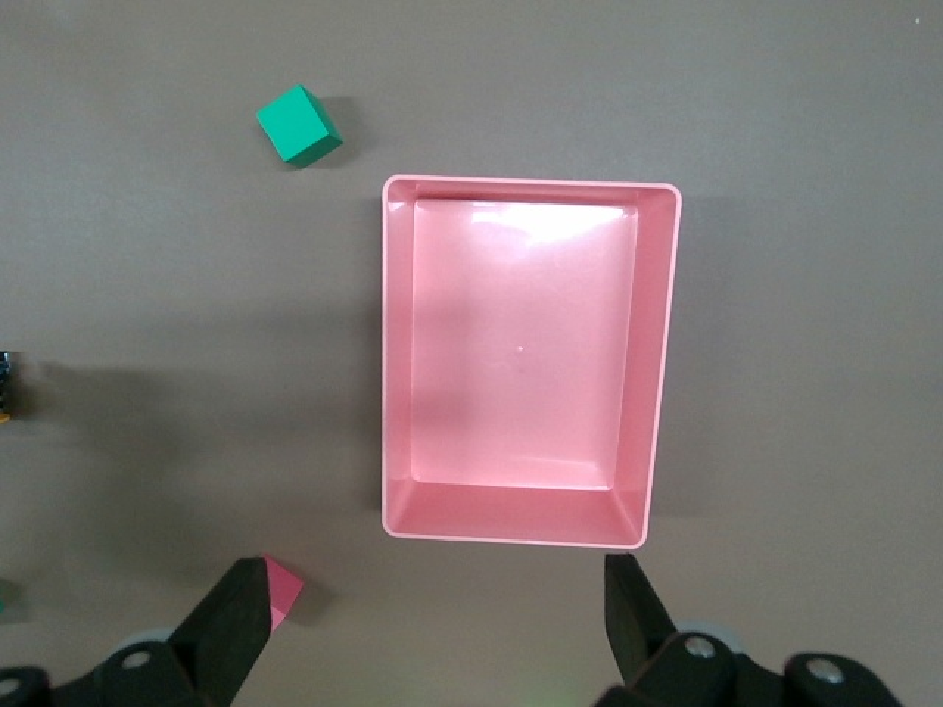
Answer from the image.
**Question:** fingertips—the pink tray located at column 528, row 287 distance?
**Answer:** Something like 43.1 centimeters.

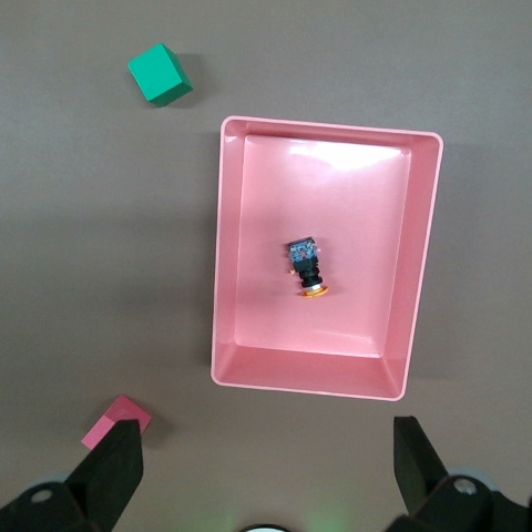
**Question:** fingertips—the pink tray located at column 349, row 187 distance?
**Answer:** Something like 44.6 centimeters.

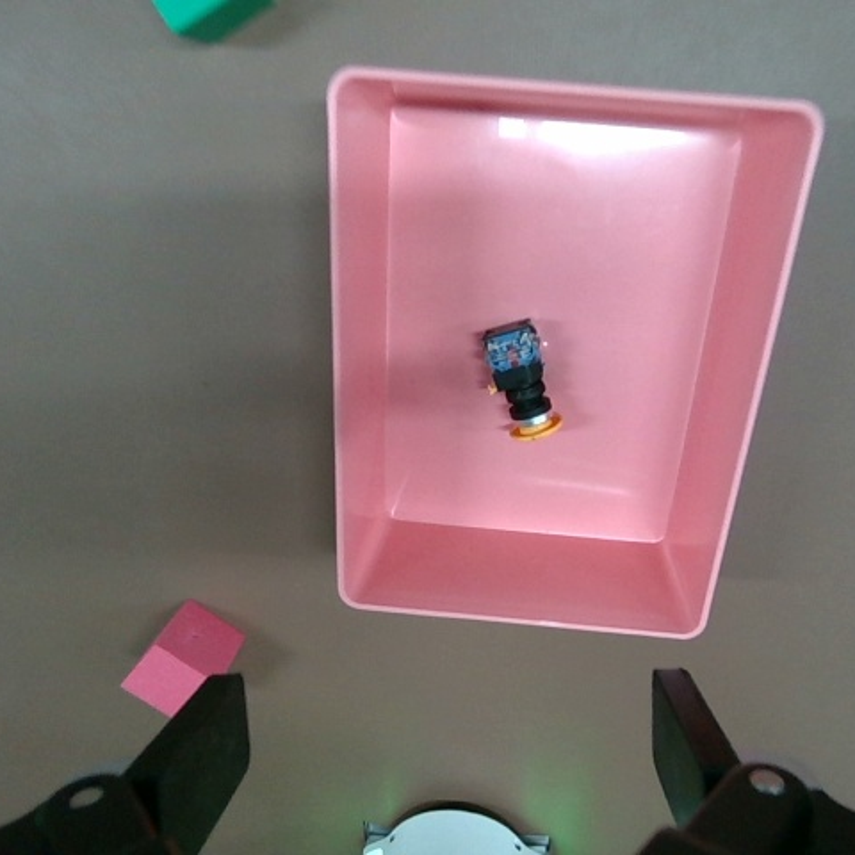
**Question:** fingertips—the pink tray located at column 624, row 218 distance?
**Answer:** Something like 35.4 centimeters.

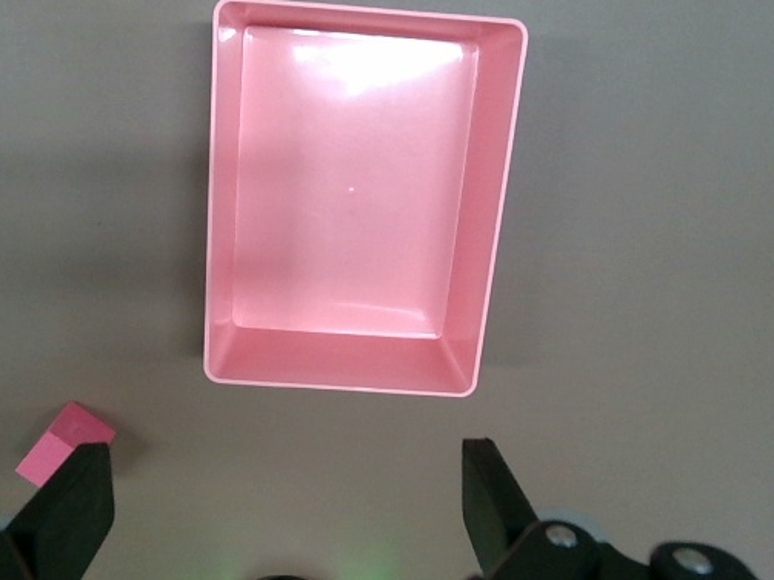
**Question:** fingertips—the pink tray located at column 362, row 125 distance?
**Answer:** Something like 43.6 centimeters.

